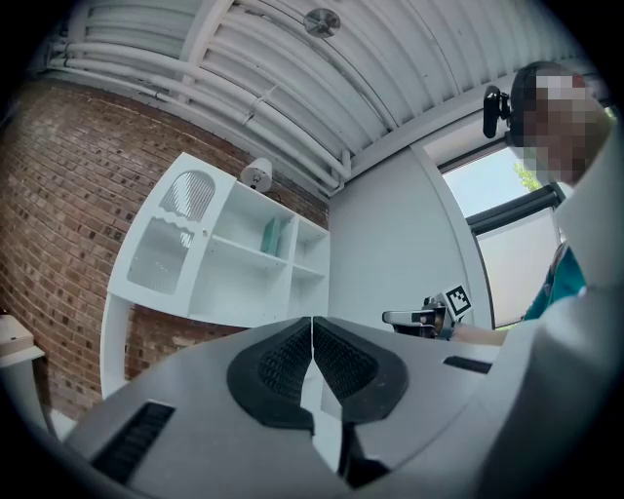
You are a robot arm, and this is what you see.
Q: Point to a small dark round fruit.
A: There isn't a small dark round fruit in this view.
